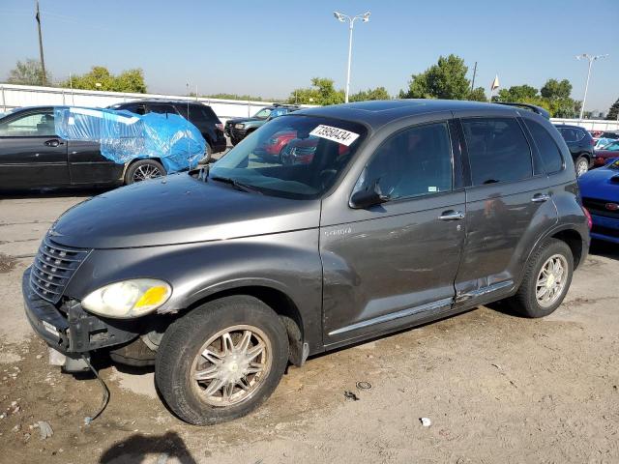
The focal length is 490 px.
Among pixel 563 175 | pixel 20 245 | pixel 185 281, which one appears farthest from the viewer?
pixel 20 245

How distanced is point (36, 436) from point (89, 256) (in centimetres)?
107

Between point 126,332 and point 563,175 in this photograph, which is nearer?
point 126,332

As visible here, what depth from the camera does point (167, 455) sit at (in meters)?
2.63

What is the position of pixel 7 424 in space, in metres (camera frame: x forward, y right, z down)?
(2.81, -1.74, 1.11)

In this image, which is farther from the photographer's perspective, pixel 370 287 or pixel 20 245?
pixel 20 245

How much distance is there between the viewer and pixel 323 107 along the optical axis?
4.02 meters

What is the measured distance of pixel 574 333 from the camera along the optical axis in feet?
14.4

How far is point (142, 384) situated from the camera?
3.31 meters

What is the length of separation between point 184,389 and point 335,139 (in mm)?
1889

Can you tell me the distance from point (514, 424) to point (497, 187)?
5.87 feet

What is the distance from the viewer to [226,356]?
2.83m

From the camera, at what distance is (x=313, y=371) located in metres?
3.54

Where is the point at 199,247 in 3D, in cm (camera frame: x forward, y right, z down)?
(273, -61, 9)

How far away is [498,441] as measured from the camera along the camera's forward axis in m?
2.86

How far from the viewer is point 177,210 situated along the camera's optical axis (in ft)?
9.73

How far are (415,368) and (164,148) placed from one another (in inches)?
283

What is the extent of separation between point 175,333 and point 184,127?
7867mm

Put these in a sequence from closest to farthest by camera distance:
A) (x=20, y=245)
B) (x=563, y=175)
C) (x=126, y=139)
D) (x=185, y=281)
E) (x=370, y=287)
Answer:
(x=185, y=281)
(x=370, y=287)
(x=563, y=175)
(x=20, y=245)
(x=126, y=139)

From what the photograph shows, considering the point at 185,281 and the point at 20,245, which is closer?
the point at 185,281

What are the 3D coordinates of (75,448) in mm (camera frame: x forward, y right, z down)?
(2660, -1271, 1176)

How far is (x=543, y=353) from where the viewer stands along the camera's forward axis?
13.0ft

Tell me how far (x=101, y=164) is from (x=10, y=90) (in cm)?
1997
